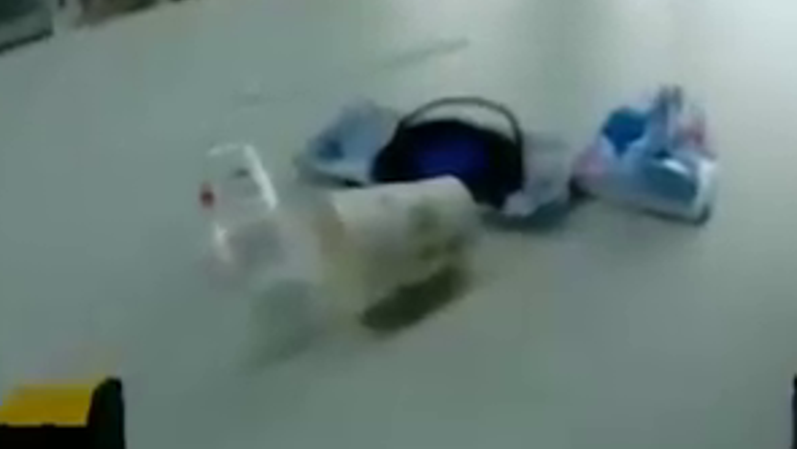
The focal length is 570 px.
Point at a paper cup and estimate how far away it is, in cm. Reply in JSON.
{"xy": [390, 239], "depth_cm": 29.9}
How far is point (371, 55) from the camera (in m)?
0.702
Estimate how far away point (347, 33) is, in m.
0.783
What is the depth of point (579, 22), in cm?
79.8
